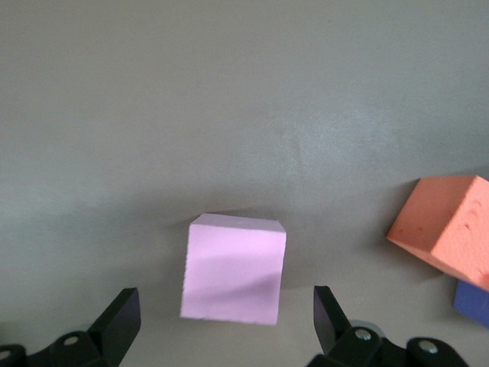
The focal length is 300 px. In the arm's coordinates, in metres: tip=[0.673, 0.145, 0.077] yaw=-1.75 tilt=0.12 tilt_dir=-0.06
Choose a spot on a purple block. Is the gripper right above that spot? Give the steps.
Purple block: at (471, 302)
Where the gripper would land: (229, 279)
Offset right in the image ≈ 0.186 m
Offset up in the image ≈ -0.034 m
Image right, in the arm's axes = (cos(yaw), sin(yaw)) = (cos(-1.75), sin(-1.75)) = (-0.178, -0.984)
Image up, in the arm's axes = (-sin(yaw), cos(yaw)) = (0.984, -0.178)
Move = offset right * image right + offset up * image up = 0.186 * (-0.178, -0.984) + (-0.034) * (0.984, -0.178) = (-0.067, -0.177) m
Target = tip + move = (0.673, 0.145) + (-0.067, -0.177) = (0.606, -0.032) m
Length of the move = sqrt((-0.067)^2 + (-0.177)^2) = 0.189 m
Lined up (within 0.02 m)? 0.189 >= 0.02, so no
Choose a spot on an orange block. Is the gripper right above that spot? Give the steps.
Orange block: at (440, 225)
Where the gripper would land: (229, 279)
Offset right in the image ≈ 0.141 m
Offset up in the image ≈ 0.031 m
Image right, in the arm's axes = (cos(yaw), sin(yaw)) = (cos(-1.75), sin(-1.75)) = (-0.178, -0.984)
Image up, in the arm's axes = (-sin(yaw), cos(yaw)) = (0.984, -0.178)
Move = offset right * image right + offset up * image up = 0.141 * (-0.178, -0.984) + 0.031 * (0.984, -0.178) = (0.005, -0.144) m
Target = tip + move = (0.673, 0.145) + (0.005, -0.144) = (0.678, 0.001) m
Length of the move = sqrt(0.005^2 + (-0.144)^2) = 0.144 m
Lined up (within 0.02 m)? 0.144 >= 0.02, so no
